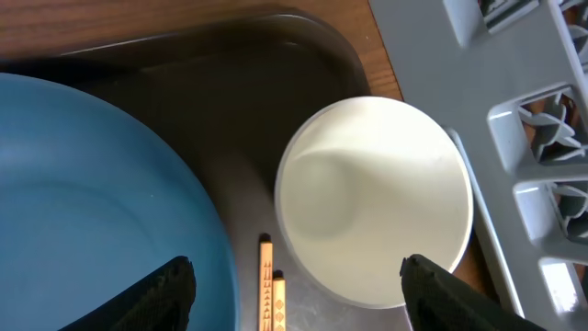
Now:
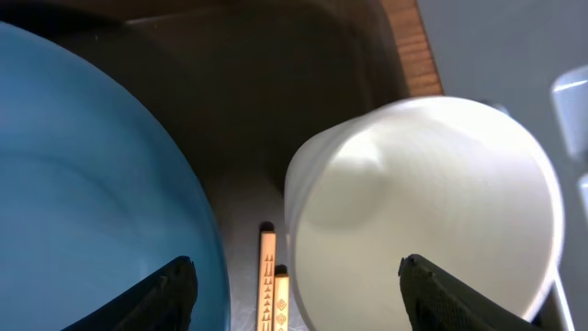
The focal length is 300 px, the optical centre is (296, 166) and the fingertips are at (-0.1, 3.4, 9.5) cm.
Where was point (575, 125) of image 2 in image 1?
[506, 145]
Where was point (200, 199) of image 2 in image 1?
[210, 209]
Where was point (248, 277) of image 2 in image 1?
[250, 282]
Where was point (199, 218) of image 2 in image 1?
[209, 224]
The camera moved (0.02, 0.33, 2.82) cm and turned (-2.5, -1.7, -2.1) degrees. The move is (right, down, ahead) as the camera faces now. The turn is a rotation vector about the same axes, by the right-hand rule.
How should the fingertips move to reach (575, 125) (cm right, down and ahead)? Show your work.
Match in image 1: (506, 145)
Lens distortion: small
Without the rotation = (506, 145) rotated by (2.5, 1.7, 2.1) degrees = (521, 139)
Parallax in x = 521 - 575 = -54 px
Pixels from centre = 521 - 296 = 225 px
Depth = (focal length * move right - pixels from centre * move ahead) / parallax = (300 * 0.02 - 225 * 2.82) / (-54) = (6 - 634.5) / (-54) = -628.5 / (-54) = 11.6 cm
Right of the camera ~ 11.0 cm
Down from the camera ~ -1.6 cm
Offset = (right, down, depth) - fingertips = (11.0, -1.6, 11.6) - (-0.1, 3.4, 9.5) = (11.1, -5.0, 2.1) cm
Between the fingers? no
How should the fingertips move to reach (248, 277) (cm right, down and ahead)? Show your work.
Match in image 1: (250, 282)
Lens distortion: small, but the parallax is too slight for a reliable depth
Depth by eye ~ 15.1 cm
Right of the camera = (x - centre x) * depth / focal length = (248 - 296) * 15.1 / 300 = -2.4 cm
Down from the camera = (y - centre y) * depth / focal length = (277 - 166) * 15.1 / 300 = 5.6 cm
Offset = (right, down, depth) - fingertips = (-2.4, 5.6, 15.1) - (-0.1, 3.4, 9.5) = (-2.3, 2.2, 5.6) cm
Between the fingers? no
